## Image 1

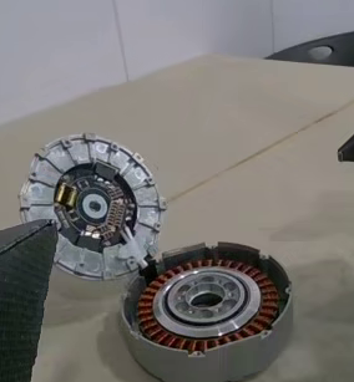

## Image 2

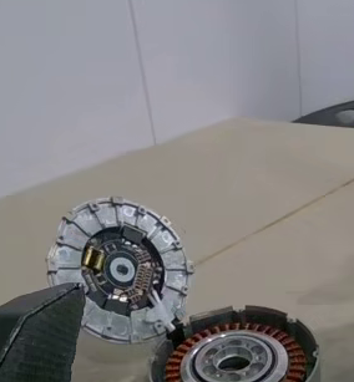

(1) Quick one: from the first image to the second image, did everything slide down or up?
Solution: Down
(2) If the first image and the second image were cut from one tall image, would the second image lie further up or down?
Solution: Up
